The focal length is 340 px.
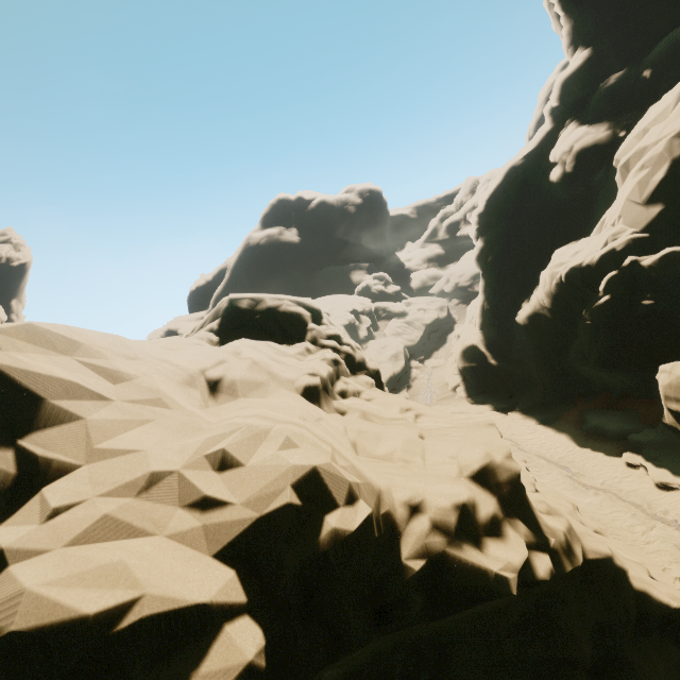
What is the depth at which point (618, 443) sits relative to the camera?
18953mm

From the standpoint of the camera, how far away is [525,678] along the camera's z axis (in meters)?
6.84

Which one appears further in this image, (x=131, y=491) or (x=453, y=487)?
(x=453, y=487)

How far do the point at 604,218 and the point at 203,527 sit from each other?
2557 centimetres

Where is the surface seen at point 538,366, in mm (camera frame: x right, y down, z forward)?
(14862, 1952, 25500)

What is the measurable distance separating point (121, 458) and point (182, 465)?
68cm

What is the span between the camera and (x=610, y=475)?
1705 cm

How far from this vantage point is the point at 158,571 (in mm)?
3090

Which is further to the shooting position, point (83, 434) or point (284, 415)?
point (284, 415)

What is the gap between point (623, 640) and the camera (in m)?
7.39

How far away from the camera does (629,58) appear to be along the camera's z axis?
22594 millimetres

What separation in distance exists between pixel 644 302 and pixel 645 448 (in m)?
7.30

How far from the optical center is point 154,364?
5.93 m

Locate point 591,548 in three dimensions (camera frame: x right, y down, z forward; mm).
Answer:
(5592, 4646, 7566)

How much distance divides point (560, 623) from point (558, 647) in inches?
17.1

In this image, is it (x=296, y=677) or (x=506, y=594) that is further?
(x=506, y=594)

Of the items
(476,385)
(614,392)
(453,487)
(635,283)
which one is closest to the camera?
(453,487)

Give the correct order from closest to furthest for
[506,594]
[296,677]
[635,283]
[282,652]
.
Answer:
[282,652] → [296,677] → [506,594] → [635,283]

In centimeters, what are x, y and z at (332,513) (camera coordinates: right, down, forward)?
(-10, 210, 412)

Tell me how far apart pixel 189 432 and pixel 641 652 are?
10731 millimetres

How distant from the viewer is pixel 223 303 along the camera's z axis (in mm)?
10883

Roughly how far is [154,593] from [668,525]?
716 inches

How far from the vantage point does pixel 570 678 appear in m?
6.89
